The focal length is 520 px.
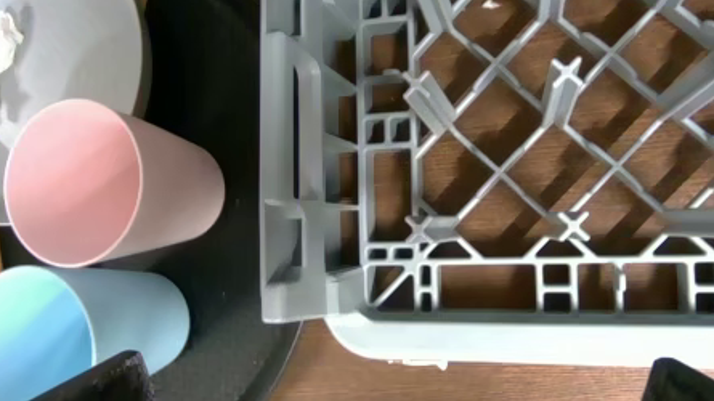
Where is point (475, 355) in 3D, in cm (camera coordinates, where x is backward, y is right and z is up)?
(-24.4, 5.6, -7.3)

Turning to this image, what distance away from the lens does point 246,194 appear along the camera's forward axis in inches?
12.43

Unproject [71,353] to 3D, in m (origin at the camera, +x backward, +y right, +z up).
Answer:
(-0.304, -0.159, -0.086)

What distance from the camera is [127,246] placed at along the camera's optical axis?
0.783 ft

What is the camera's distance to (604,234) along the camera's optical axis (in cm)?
25.3

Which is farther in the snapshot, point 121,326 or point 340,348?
point 340,348

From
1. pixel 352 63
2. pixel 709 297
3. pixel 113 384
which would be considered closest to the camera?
pixel 113 384

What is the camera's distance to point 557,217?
0.240m

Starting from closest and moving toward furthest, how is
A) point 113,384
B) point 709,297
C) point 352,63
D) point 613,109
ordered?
1. point 113,384
2. point 709,297
3. point 613,109
4. point 352,63

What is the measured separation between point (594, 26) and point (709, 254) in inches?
4.93

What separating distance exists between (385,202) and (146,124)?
0.127m

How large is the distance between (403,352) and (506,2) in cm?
19.0

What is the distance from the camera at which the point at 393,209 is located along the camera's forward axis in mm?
285

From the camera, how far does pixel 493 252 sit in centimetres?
27.0

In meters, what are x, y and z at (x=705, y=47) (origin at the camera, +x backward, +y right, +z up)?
(-0.241, 0.171, 0.075)

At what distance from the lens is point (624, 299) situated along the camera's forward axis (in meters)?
0.246

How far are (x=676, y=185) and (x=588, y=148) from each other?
0.049 meters

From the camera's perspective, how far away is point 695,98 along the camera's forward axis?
19.8 cm

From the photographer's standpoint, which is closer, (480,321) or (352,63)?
(480,321)

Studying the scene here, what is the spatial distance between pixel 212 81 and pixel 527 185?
0.198 m

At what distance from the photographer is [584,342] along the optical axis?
0.228 m

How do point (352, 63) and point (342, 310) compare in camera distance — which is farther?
point (352, 63)

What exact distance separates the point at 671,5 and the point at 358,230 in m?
0.190
